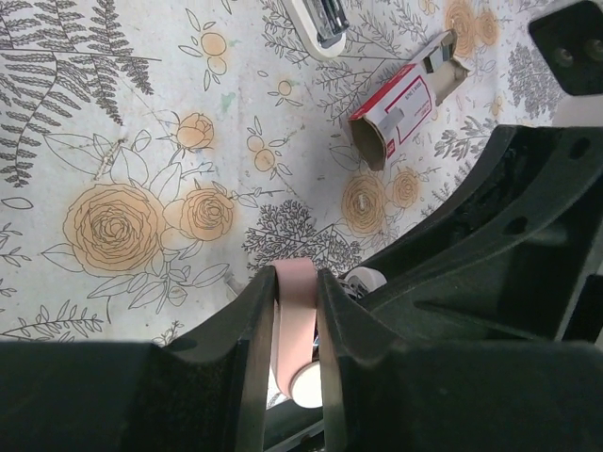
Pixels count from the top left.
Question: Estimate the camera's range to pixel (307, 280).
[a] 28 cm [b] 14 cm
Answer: [b] 14 cm

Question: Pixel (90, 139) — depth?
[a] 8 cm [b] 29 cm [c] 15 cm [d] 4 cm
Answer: [c] 15 cm

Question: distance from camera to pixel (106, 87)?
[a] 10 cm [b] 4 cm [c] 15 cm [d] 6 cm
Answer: [c] 15 cm

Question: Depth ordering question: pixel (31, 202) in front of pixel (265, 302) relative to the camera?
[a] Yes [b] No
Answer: [b] No

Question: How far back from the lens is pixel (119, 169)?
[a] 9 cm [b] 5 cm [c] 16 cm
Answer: [c] 16 cm

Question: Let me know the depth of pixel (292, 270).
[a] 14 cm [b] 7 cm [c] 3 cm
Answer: [a] 14 cm

